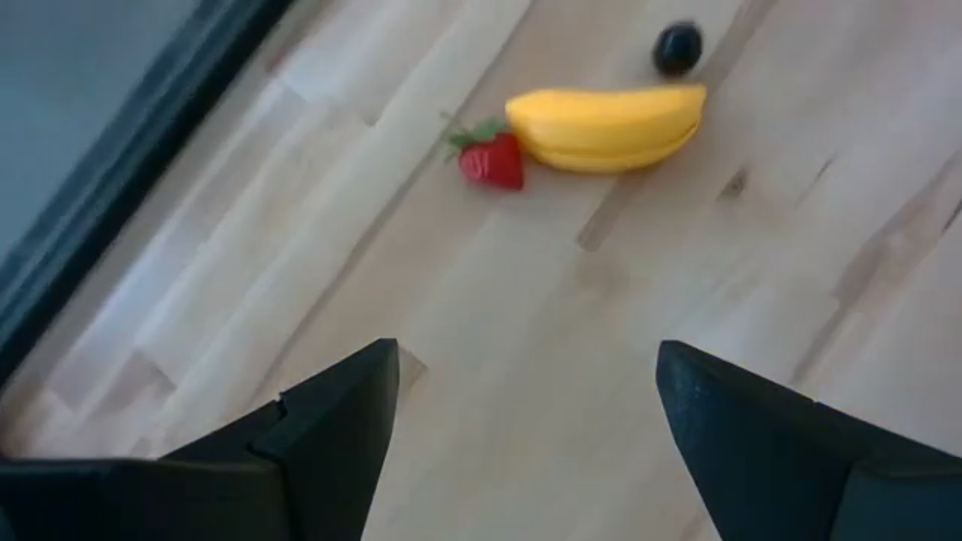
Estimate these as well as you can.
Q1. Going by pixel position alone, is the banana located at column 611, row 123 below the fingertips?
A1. No.

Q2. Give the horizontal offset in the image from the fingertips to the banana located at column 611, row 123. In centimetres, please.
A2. Roughly 4.6 centimetres to the right for the banana located at column 611, row 123.

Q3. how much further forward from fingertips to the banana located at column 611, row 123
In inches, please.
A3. 5.3 inches forward.

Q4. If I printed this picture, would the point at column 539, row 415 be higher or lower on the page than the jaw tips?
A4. In the picture, the point at column 539, row 415 appears lower than the jaw tips.

